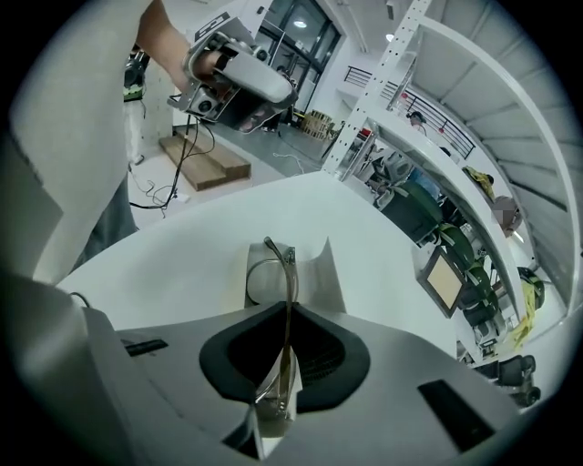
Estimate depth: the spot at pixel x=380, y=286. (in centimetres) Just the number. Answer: 19.6
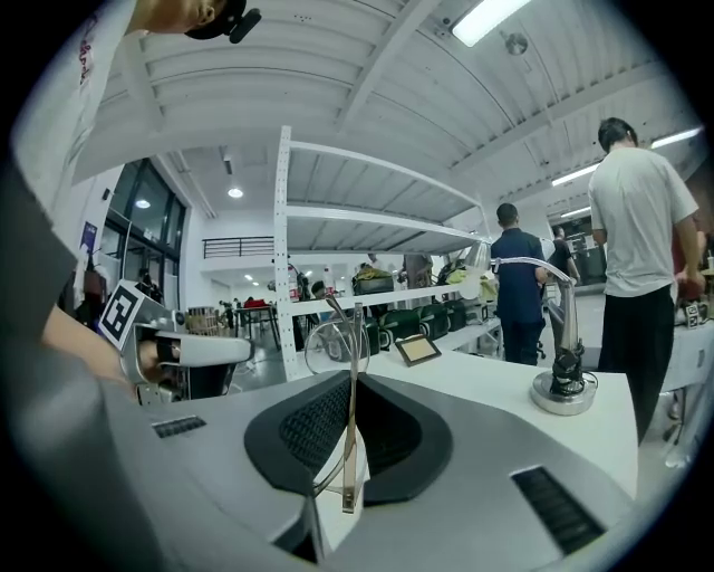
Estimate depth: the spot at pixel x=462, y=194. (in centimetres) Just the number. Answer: 131.4
